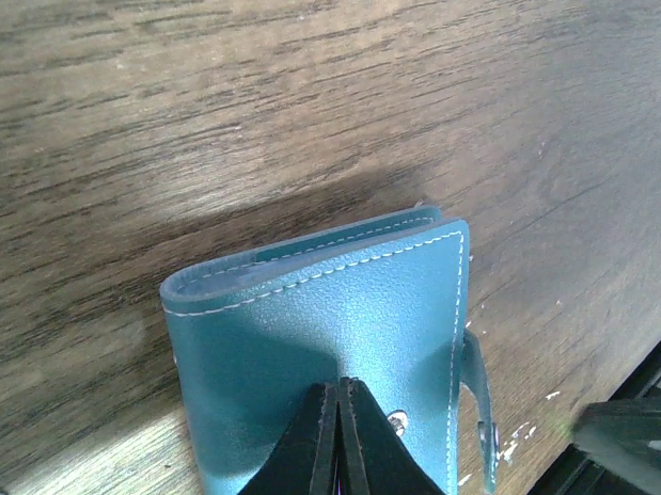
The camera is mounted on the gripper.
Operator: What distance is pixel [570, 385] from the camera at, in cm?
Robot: 24.3cm
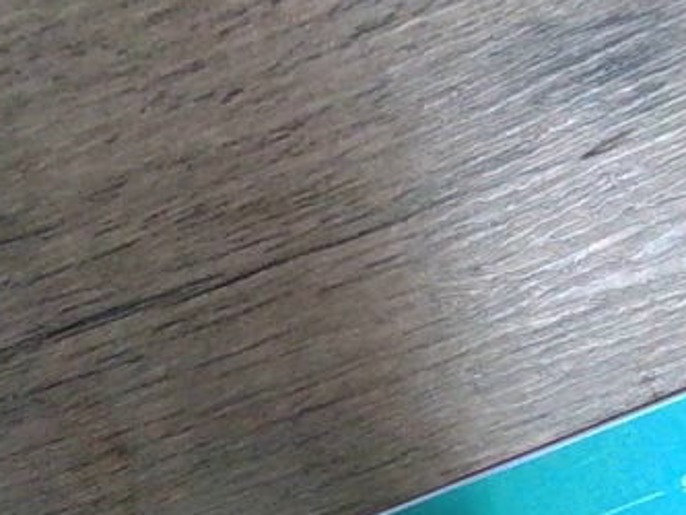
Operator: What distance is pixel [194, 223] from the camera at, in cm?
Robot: 7.6cm
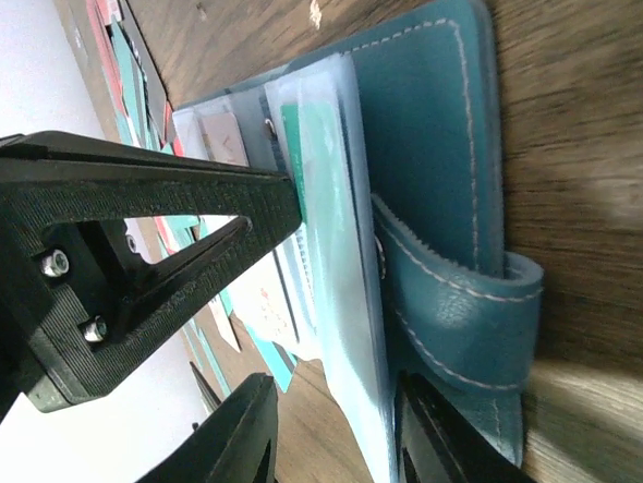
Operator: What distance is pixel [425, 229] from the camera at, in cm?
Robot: 8.2cm
